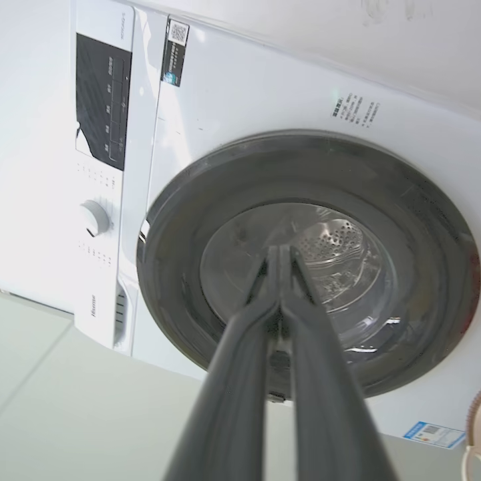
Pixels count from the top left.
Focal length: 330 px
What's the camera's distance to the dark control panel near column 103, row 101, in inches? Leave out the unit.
16.5
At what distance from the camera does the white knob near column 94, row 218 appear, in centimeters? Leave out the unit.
49.6
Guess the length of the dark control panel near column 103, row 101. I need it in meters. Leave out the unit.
0.151
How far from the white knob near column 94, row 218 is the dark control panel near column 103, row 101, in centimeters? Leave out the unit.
17.2
